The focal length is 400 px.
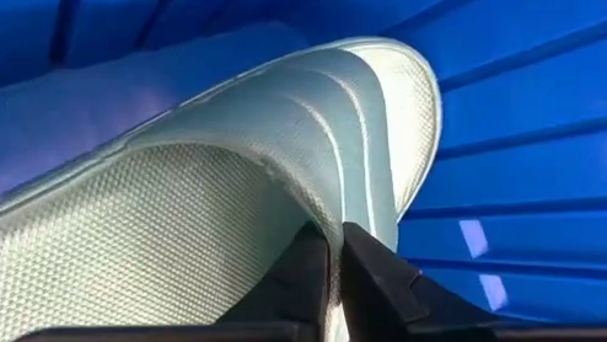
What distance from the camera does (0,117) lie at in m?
0.149

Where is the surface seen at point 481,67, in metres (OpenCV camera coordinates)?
(0.079, -0.046, 0.178)

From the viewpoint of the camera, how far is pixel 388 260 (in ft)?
0.265

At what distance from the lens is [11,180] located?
0.488ft

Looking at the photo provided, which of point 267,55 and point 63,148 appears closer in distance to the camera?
point 63,148

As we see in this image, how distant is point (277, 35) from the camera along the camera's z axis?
22.7 cm

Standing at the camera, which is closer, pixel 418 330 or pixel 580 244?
pixel 418 330

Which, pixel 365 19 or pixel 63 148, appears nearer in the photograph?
pixel 63 148

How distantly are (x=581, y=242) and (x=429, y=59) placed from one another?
0.357 feet

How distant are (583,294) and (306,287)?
18.4 cm

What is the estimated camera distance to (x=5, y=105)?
0.151 m

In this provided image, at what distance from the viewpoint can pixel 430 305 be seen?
64mm

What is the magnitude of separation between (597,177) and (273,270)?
15.7cm

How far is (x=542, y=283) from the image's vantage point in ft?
0.661

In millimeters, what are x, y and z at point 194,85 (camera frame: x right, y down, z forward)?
(-53, -42, 196)

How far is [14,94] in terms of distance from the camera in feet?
0.502

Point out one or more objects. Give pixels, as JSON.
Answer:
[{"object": "green slide", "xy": [220, 198]}]
